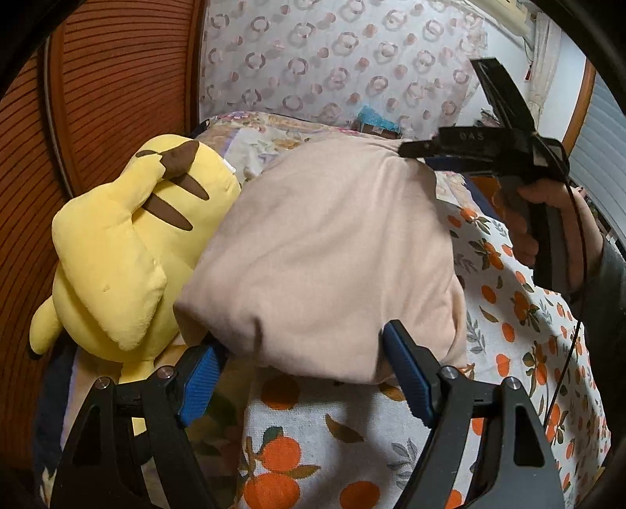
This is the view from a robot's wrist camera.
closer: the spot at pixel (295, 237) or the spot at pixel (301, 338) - the spot at pixel (301, 338)
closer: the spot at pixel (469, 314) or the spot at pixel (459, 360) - the spot at pixel (459, 360)
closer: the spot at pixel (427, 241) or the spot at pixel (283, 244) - the spot at pixel (283, 244)
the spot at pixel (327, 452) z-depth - 9cm
